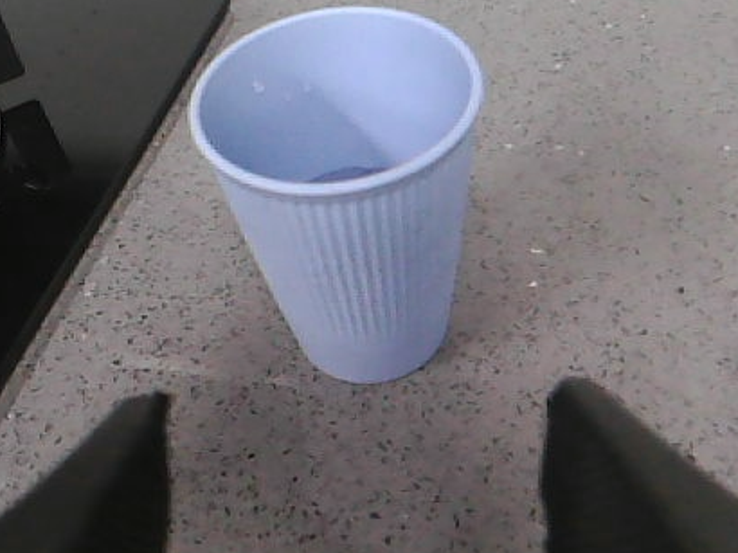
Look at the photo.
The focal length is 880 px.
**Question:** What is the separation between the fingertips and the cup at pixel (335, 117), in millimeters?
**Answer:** It measures 179 millimeters.

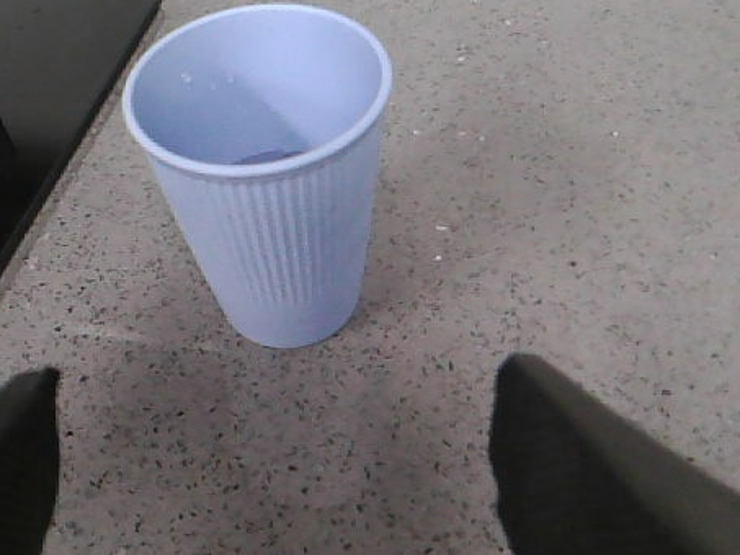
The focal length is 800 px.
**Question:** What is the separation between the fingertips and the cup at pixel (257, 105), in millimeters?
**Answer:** It measures 178 millimeters.

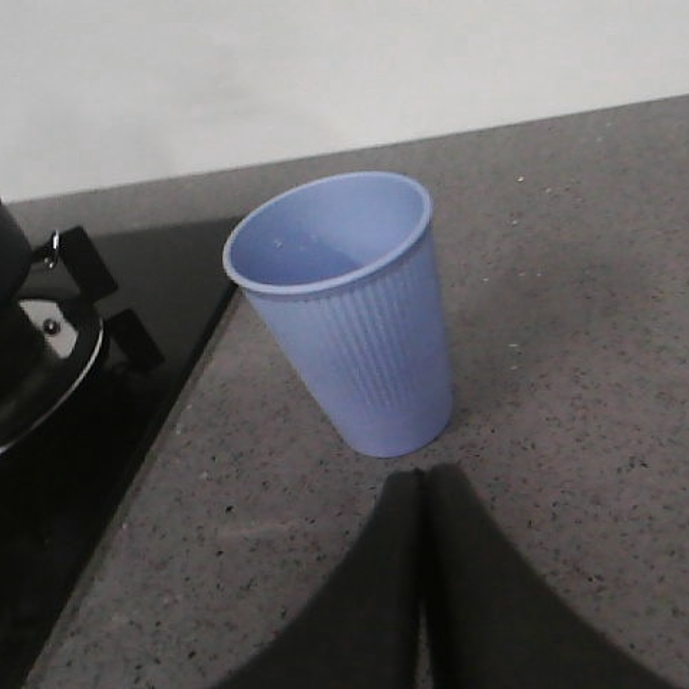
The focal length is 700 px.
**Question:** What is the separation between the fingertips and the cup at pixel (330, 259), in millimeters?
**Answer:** It measures 205 millimeters.

